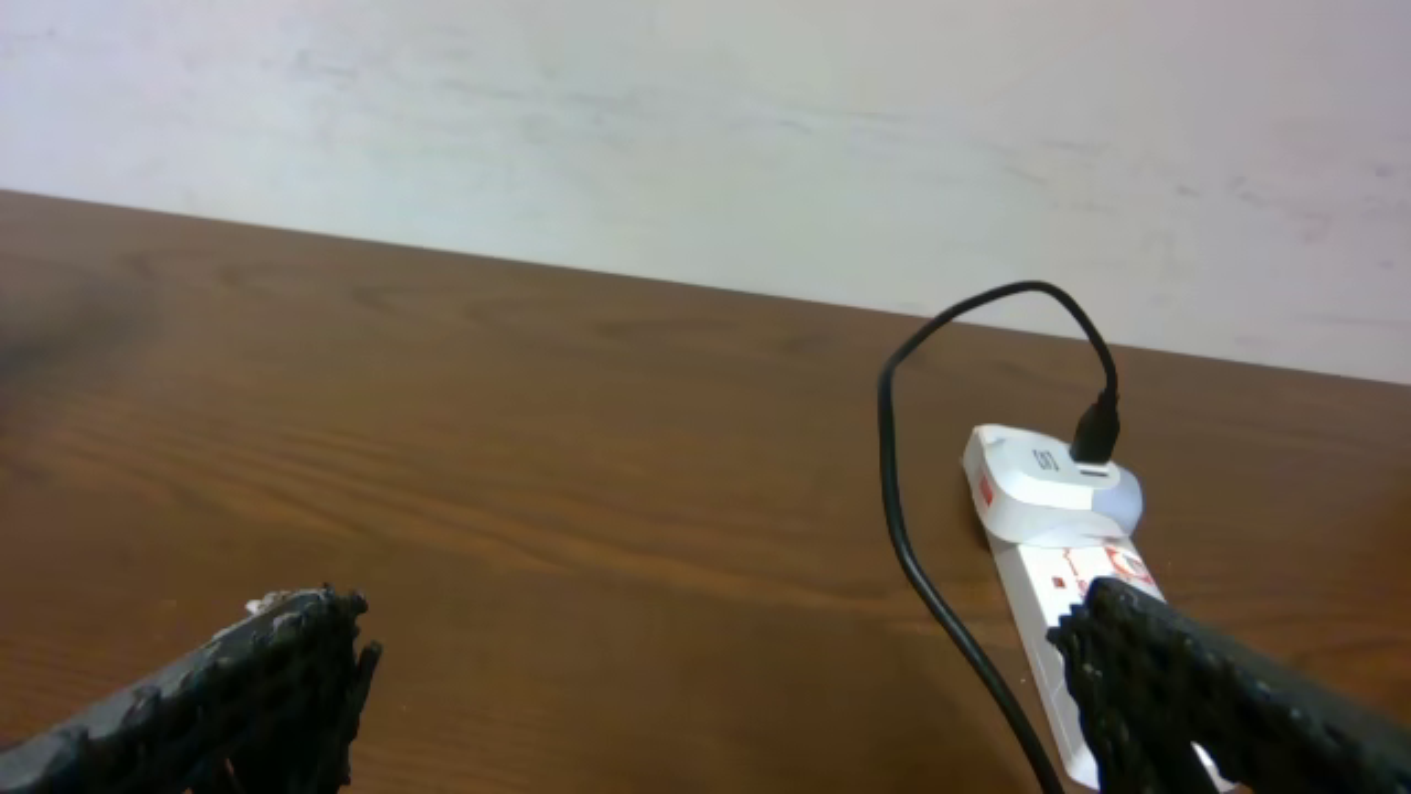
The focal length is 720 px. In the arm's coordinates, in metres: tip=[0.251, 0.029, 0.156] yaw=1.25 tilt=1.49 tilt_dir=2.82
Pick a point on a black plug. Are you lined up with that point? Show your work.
Black plug: at (1096, 431)
Going straight down, the gripper lands: below the picture
Error right in the picture ≈ 0.191 m
Error up in the picture ≈ 0.219 m
Picture right, in the arm's axes = (cos(yaw), sin(yaw)) = (cos(1.25), sin(1.25)) = (0.315, 0.949)
Picture up, in the arm's axes = (-sin(yaw), cos(yaw)) = (-0.949, 0.315)
Move = error right × picture right + error up × picture up = 0.191 × (0.315, 0.949) + 0.219 × (-0.949, 0.315) = (-0.148, 0.250) m
Target = tip + move = (0.251, 0.029) + (-0.148, 0.250) = (0.103, 0.279) m
Distance to move = √((-0.148)² + 0.250²) = 0.291 m
Lined up (within 0.02 m)? 0.291 ≥ 0.02, so no
